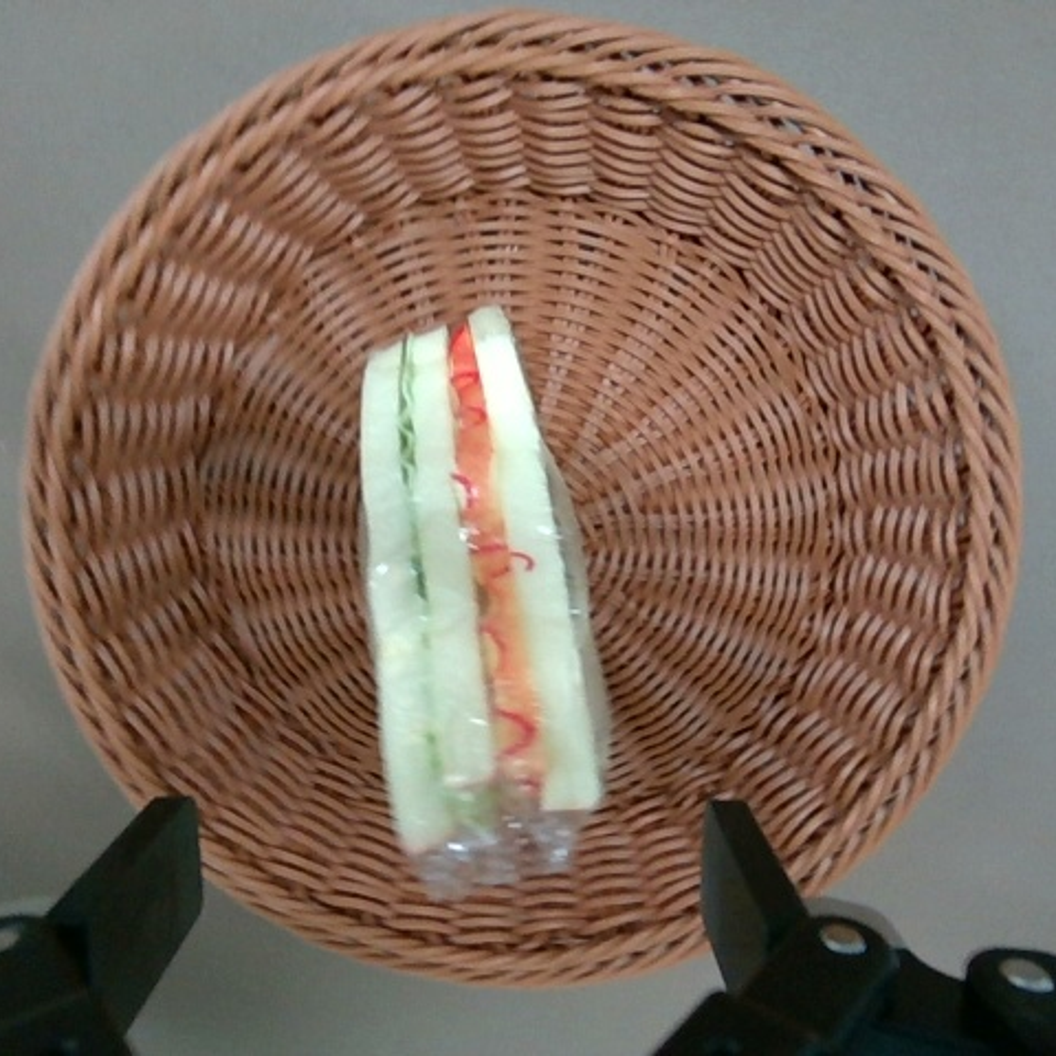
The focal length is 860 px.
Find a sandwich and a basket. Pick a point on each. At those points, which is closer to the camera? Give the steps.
Sandwich: at (474, 597), depth ≈ 20.6 cm
Basket: at (801, 441), depth ≈ 28.2 cm
Comparison: 20.6 < 28.2
Closer: sandwich
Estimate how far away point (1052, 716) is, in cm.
32.1
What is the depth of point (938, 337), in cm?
23.1
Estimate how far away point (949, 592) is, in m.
0.254
